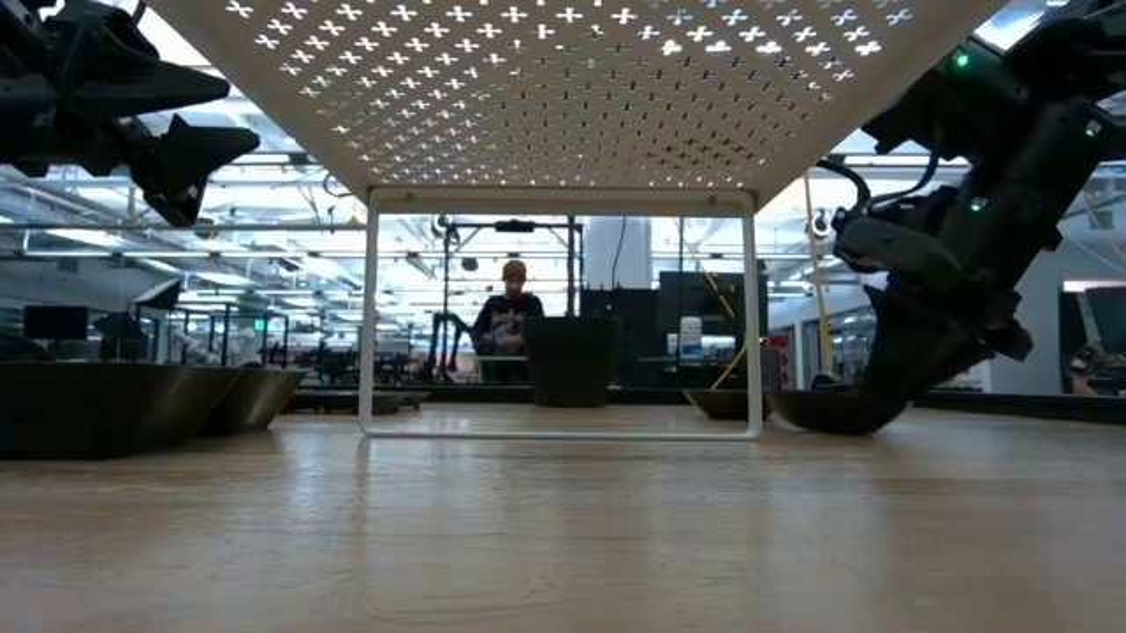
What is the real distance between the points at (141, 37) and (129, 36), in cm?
0.9
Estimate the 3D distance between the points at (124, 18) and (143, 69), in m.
0.09
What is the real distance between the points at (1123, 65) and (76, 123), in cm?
63.1
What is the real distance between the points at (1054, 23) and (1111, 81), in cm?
4.7
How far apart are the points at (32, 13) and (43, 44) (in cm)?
2.8
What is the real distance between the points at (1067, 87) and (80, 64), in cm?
57.4
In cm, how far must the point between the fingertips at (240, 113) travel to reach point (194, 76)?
3.2
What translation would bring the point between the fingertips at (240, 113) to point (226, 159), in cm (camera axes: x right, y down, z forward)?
-2.1, 2.3, 2.1
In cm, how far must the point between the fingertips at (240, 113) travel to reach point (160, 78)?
4.4
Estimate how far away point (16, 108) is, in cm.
33.7
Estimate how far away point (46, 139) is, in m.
0.34
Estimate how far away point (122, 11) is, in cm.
37.7
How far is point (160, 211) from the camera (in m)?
0.41
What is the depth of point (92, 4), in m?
0.37
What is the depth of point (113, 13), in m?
0.38
